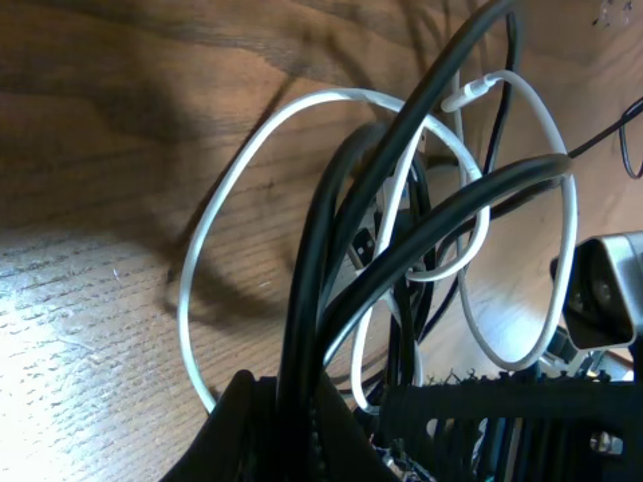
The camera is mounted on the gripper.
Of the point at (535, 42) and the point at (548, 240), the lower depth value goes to the point at (535, 42).
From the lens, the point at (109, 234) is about 9.5 cm away.
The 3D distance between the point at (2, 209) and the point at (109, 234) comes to 2.3 cm.
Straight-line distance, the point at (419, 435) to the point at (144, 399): 8.5 cm.
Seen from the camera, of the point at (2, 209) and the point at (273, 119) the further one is the point at (273, 119).
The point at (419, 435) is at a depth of 13.7 cm.
